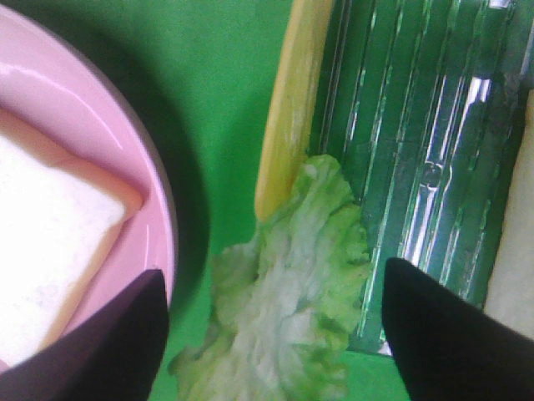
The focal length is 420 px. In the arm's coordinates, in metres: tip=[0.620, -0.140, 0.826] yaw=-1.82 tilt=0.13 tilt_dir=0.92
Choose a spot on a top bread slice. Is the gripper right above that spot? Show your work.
Top bread slice: at (65, 208)
Where the gripper would land: (274, 255)
Offset right in the picture ~ -0.097 m
Offset up in the picture ~ -0.002 m
Picture right, in the arm's axes = (cos(yaw), sin(yaw)) = (cos(-1.82), sin(-1.82)) = (-0.247, -0.969)
Picture up, in the arm's axes = (-sin(yaw), cos(yaw)) = (0.969, -0.247)
Move = offset right * picture right + offset up * picture up = -0.097 * (-0.247, -0.969) + (-0.002) * (0.969, -0.247) = (0.022, 0.094) m
Target = tip + move = (0.620, -0.140) + (0.022, 0.094) = (0.642, -0.046) m
Distance to move = sqrt(0.022**2 + 0.094**2) = 0.097 m
Lined up (within 0.02 m)? 0.097 >= 0.02, so no
